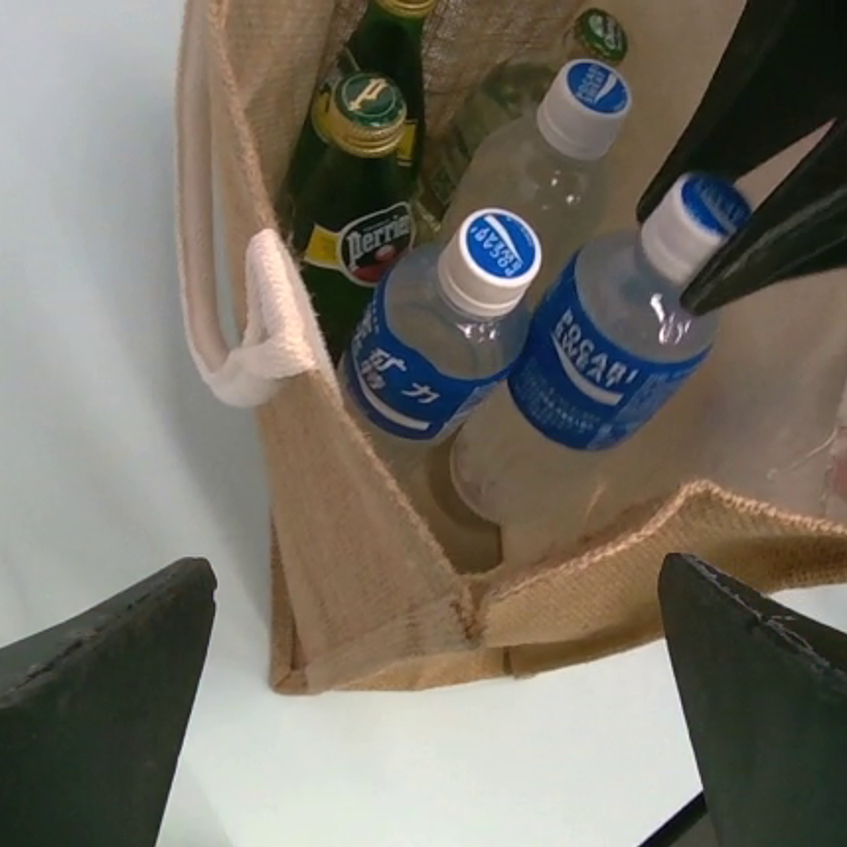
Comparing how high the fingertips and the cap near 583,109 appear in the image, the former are lower.
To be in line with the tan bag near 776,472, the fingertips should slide 117 millimeters to the right.
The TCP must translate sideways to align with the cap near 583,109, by 54 millimeters to the right.
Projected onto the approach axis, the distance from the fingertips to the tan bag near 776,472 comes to 88 millimeters.
